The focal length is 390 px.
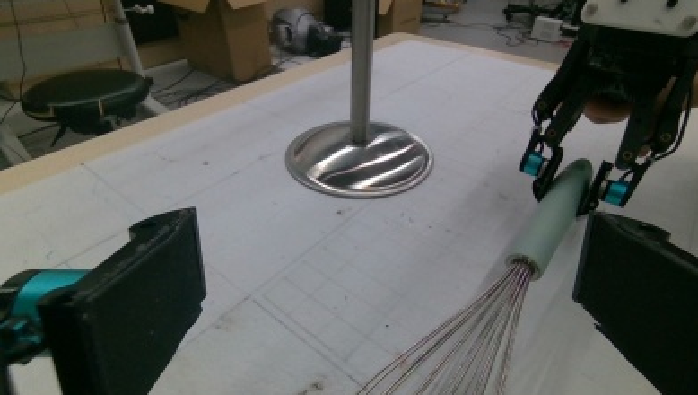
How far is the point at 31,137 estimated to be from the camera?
1.71m

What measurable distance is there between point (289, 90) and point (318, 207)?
267mm

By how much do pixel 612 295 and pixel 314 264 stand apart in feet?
0.71

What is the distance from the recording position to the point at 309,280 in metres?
0.27

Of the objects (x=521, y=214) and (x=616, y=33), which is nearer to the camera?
(x=616, y=33)

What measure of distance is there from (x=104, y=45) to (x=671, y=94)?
2.06 metres

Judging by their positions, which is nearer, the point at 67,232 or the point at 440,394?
the point at 440,394

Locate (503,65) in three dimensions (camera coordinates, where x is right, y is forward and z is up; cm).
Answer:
(25.4, 64.0, 21.7)

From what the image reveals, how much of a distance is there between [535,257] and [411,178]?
0.16 m

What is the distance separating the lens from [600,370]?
216 millimetres

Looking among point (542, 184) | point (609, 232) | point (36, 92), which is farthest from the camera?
point (36, 92)

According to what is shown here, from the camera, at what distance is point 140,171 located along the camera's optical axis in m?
0.38

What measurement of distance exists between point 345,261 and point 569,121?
185 mm

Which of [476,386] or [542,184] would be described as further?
[542,184]

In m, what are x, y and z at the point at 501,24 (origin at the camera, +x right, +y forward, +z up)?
(1.324, 3.383, 1.505)

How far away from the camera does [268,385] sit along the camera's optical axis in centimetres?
20.8

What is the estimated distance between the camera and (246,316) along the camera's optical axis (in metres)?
0.24

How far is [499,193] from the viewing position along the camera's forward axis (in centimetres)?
35.2

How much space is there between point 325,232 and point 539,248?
15.4cm

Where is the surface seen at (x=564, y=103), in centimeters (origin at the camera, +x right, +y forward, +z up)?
(15.0, 27.0, 6.6)

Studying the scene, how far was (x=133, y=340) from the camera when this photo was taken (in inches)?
2.43

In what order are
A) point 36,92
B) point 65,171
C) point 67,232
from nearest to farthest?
point 67,232 < point 65,171 < point 36,92

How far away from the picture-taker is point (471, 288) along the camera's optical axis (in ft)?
0.86
